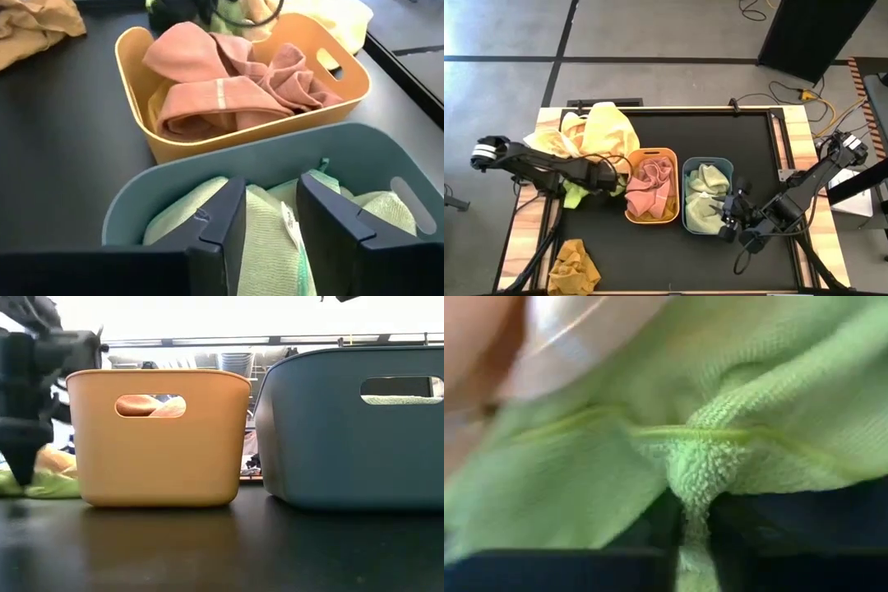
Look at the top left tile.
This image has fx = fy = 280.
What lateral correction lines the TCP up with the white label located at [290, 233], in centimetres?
right 2.0 cm
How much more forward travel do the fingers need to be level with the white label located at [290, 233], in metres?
0.083 m
